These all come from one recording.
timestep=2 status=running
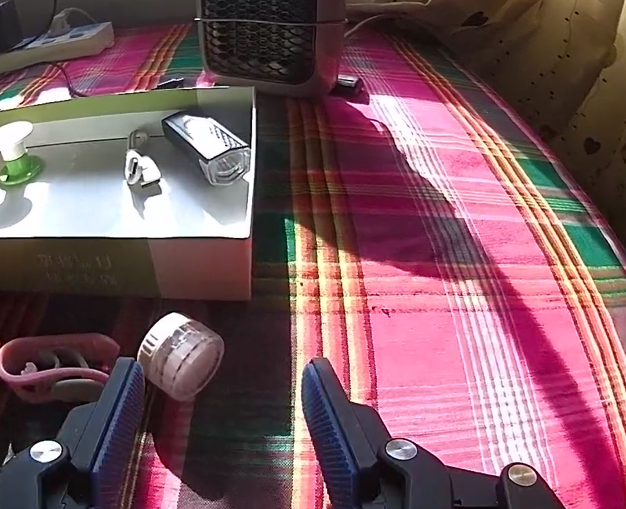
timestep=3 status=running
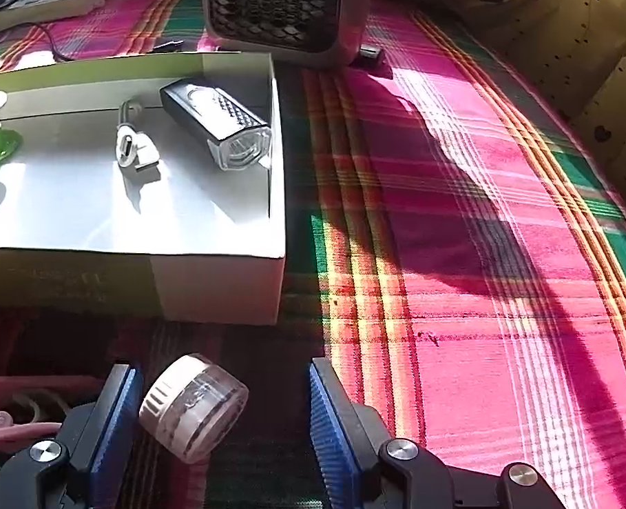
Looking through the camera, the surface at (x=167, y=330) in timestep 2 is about 5.2 in away.
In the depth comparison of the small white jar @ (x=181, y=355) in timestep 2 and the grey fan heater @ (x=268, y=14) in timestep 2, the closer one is the small white jar.
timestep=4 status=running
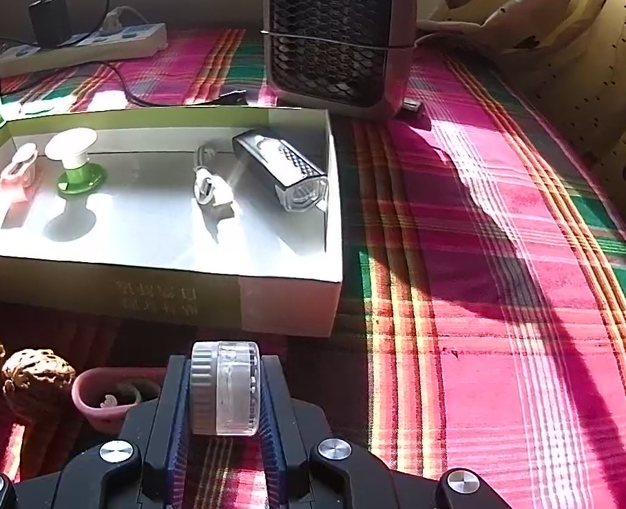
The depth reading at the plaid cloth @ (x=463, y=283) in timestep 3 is 6.6 in.
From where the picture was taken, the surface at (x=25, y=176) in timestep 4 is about 8.8 in away.
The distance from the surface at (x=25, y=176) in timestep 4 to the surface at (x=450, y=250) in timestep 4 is 10.3 in.
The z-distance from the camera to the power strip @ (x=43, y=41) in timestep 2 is 16.1 in.
